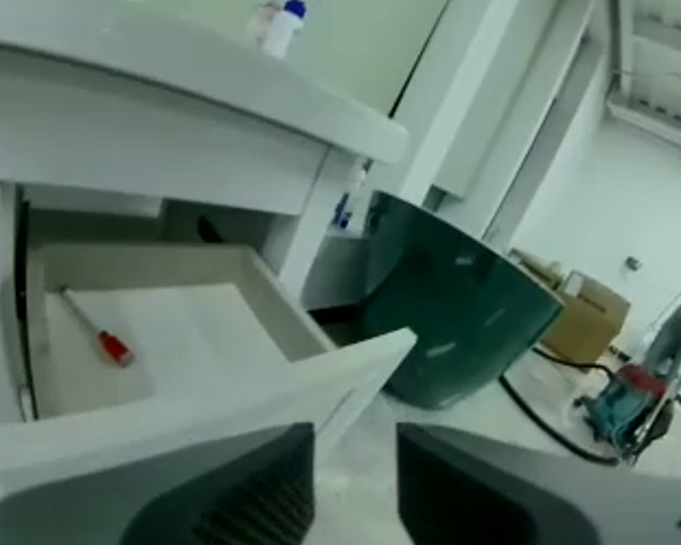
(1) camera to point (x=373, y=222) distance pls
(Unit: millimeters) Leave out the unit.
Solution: 936
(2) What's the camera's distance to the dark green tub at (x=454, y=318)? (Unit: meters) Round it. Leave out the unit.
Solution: 0.83
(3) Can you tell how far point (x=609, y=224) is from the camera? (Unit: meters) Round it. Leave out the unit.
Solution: 2.88
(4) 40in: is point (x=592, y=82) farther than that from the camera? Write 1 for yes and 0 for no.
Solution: 1
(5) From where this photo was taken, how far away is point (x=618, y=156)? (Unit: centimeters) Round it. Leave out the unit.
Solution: 275
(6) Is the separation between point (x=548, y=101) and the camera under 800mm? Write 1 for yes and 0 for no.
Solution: 0
